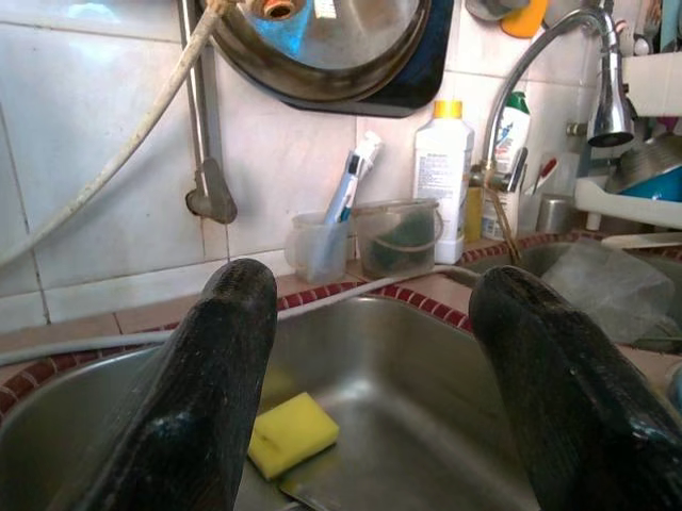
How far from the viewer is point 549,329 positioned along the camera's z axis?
74 millimetres

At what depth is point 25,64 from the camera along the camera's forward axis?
14.48 inches

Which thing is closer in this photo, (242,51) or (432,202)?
(242,51)

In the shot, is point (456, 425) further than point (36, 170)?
Yes

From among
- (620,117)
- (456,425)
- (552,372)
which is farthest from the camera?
(620,117)

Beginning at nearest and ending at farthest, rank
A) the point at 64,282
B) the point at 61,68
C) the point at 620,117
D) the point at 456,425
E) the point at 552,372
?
the point at 552,372, the point at 61,68, the point at 64,282, the point at 456,425, the point at 620,117

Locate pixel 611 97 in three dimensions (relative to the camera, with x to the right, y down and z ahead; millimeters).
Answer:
(334, -195, 531)

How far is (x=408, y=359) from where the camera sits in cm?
51.6

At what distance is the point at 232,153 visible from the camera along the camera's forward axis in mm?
492

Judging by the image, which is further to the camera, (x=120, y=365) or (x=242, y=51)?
(x=242, y=51)

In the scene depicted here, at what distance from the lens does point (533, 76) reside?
30.48 inches

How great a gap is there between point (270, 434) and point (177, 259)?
22.0 cm

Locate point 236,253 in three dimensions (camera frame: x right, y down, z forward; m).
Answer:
(-0.133, 0.001, 0.525)

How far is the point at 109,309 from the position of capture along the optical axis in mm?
451

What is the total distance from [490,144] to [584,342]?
2.303ft

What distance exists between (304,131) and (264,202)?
0.339 feet

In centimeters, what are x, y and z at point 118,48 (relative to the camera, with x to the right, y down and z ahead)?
(-21.4, -19.5, 40.5)

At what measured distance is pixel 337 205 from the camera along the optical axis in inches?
20.46

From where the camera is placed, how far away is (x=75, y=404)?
359mm

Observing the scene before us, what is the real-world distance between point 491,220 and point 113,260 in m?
0.58

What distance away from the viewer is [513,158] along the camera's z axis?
70.1 centimetres

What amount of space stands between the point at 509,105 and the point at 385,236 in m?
0.36

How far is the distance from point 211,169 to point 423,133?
0.31 metres
